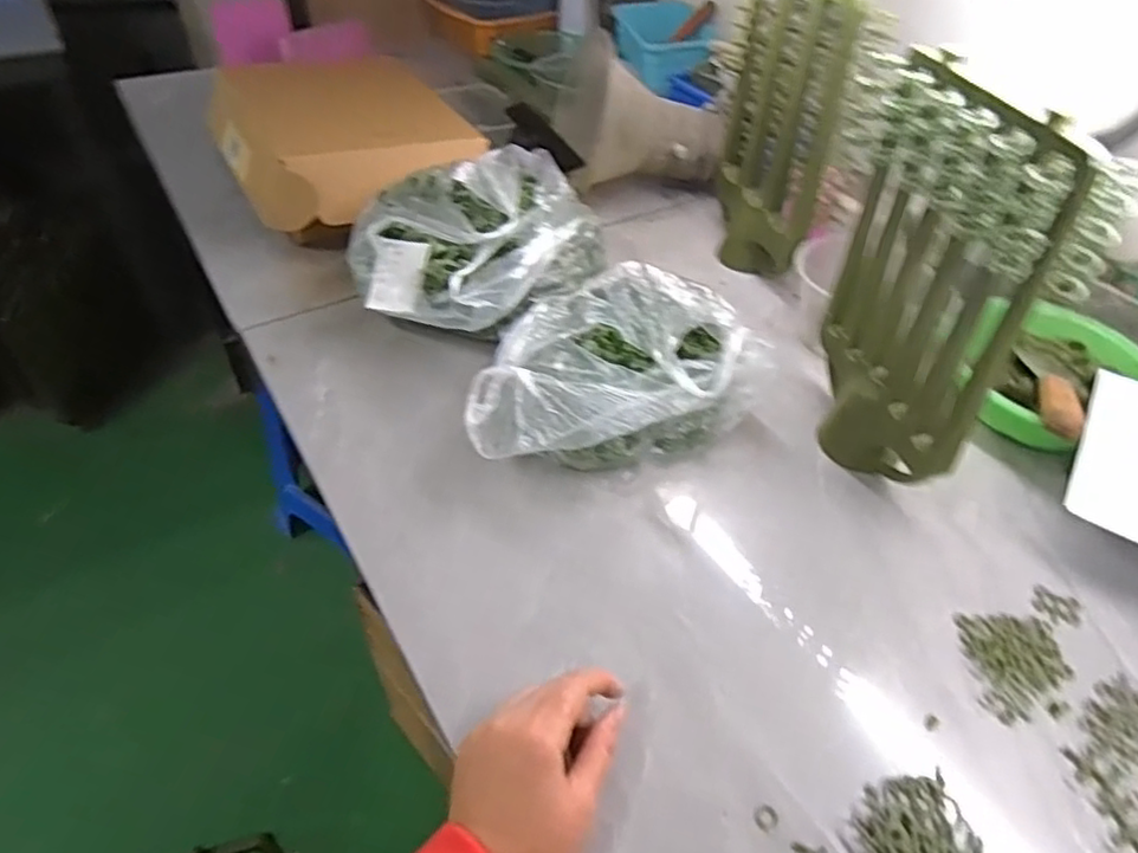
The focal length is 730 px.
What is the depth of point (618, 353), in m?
0.631
